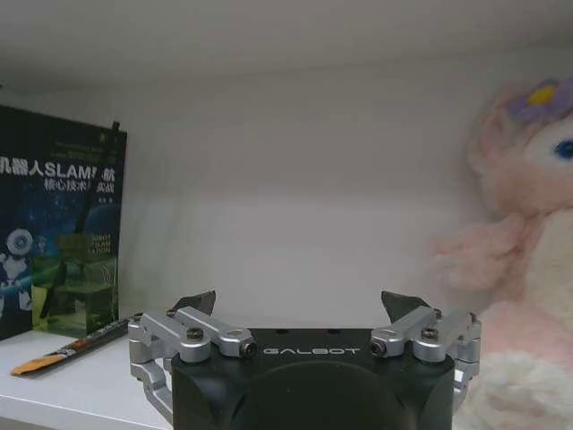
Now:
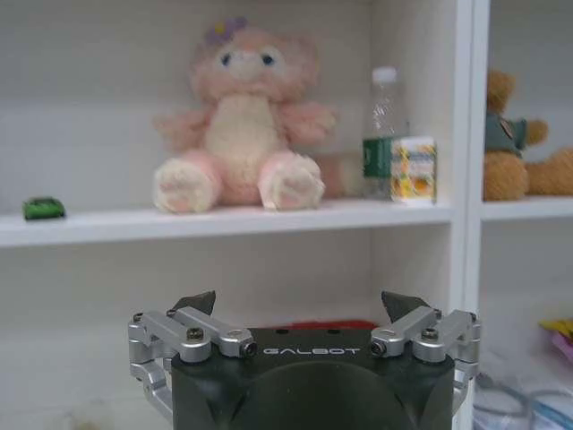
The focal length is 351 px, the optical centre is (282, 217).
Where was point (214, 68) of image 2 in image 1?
[536, 162]
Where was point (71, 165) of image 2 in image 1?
[294, 270]
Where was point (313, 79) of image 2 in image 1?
out of view
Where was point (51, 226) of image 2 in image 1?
out of view
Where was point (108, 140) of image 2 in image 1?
[342, 242]
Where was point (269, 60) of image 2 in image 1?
out of view
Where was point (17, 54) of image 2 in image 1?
[251, 141]
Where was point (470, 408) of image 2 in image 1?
out of view
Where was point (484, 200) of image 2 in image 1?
out of view
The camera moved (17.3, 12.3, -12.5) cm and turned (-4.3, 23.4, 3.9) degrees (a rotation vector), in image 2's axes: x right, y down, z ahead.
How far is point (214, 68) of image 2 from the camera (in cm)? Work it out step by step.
Match in image 1: (536, 162)
Lens distortion: small
Corrected for the turn = (536, 162) rotated by (4.3, -23.4, -3.9) degrees = (358, 136)
Shift in x = 358 − 214 = 144 px
Pixels from centre = 358 − 282 = 76 px
Depth = (focal length × move right − pixels from centre × move ahead) / shift = (351 × 17.3 − 76 × (-12.5)) / 144 = (6072.3 − (-950)) / 144 = 7022.3 / 144 = 48.8 cm
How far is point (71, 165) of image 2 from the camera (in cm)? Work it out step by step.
Match in image 1: (294, 270)
Lens distortion: small
Corrected for the turn = (294, 270) rotated by (4.3, -23.4, -3.9) degrees = (148, 250)
Shift in y = 250 − 165 = 85 px
Pixels from centre = 250 − 217 = 33 px
Depth = (focal length × move down − pixels from centre × move ahead) / shift = (351 × 12.3 − 33 × (-12.5)) / 85 = (4317.3 − (-412.5)) / 85 = 4729.8 / 85 = 55.6 cm
